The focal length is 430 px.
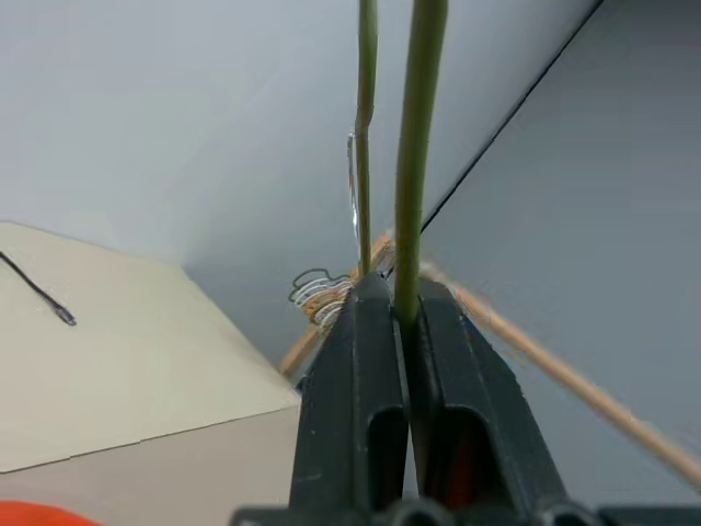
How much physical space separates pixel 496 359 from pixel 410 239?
0.024 m

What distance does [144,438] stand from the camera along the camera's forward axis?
0.427 m

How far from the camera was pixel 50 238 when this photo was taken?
24.60 inches

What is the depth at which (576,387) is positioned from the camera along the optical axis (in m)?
0.707

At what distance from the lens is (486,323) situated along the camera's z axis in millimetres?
766

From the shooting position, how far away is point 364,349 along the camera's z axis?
2.64 inches

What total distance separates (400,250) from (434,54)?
3.1cm

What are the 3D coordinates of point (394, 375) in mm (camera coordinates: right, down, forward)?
(7, 17, 63)

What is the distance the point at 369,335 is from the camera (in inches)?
2.73

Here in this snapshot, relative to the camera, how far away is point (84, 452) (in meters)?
0.365

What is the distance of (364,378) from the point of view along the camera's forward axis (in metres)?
0.063

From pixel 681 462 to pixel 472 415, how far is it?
30.53 inches

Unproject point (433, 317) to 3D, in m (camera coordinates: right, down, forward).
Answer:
(0.014, 0.009, 0.074)

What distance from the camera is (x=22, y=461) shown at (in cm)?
31.8

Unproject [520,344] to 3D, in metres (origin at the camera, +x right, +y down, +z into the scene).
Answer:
(0.300, 0.143, 0.752)
